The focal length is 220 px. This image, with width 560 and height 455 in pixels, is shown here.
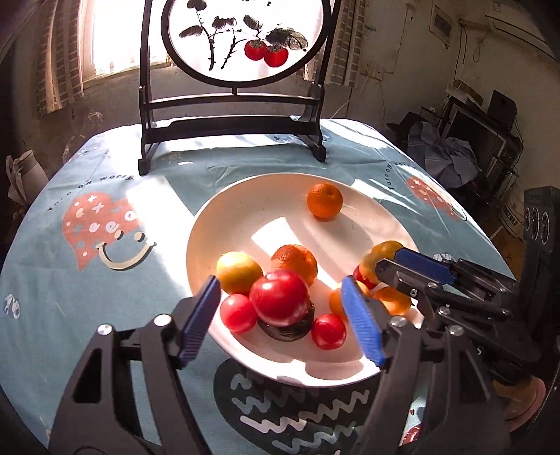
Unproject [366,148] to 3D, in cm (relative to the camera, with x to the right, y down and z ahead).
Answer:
(21.3, -18.2, 47.9)

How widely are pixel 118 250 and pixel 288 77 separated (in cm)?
102.3

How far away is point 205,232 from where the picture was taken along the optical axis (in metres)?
0.21

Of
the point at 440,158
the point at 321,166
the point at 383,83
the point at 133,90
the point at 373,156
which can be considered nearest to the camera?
the point at 321,166

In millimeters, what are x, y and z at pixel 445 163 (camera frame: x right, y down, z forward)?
(809, -289, 792)

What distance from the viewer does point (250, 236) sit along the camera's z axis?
0.24m

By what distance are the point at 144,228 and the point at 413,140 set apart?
3.932 ft

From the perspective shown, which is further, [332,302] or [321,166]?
[321,166]

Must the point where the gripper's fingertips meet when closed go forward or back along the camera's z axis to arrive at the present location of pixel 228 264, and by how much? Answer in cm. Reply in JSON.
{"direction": "forward", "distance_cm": 3.8}

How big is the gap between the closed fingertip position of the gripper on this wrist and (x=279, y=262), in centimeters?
4.7

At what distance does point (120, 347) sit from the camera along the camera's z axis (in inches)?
2.21

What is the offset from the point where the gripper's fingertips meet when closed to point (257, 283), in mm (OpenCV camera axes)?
(-16, 7, 14)

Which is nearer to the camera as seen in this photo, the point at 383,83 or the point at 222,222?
the point at 222,222

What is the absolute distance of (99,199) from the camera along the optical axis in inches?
9.36

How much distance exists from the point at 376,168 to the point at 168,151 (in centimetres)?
42.5

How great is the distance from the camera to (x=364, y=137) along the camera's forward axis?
0.54m

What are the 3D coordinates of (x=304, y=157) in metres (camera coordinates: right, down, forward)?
(0.049, -0.129, 0.412)

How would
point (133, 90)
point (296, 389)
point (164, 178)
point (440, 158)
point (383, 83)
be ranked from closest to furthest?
point (296, 389), point (164, 178), point (133, 90), point (440, 158), point (383, 83)

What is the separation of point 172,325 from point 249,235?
172 millimetres

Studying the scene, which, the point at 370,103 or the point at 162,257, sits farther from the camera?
the point at 370,103

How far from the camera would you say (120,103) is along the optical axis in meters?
0.67

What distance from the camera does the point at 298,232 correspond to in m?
0.25

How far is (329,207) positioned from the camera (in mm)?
256

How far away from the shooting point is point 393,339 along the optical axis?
0.07 metres

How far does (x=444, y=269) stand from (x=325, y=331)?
106 mm

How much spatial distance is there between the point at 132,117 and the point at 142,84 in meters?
0.70

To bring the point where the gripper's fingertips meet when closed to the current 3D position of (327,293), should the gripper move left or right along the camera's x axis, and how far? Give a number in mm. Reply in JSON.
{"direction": "right", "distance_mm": 47}
